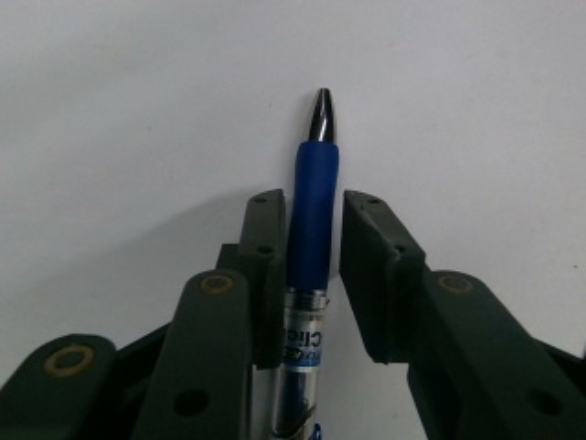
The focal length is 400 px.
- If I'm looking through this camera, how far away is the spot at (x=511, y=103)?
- It's 13.0 cm away.
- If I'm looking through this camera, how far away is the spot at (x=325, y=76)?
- It's 11.8 cm away.
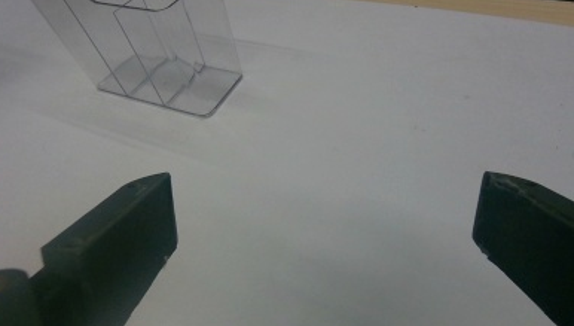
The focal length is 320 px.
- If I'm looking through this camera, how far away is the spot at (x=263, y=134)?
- It's 23.7 cm away.
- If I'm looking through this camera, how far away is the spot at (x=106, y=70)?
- It's 25.6 cm away.
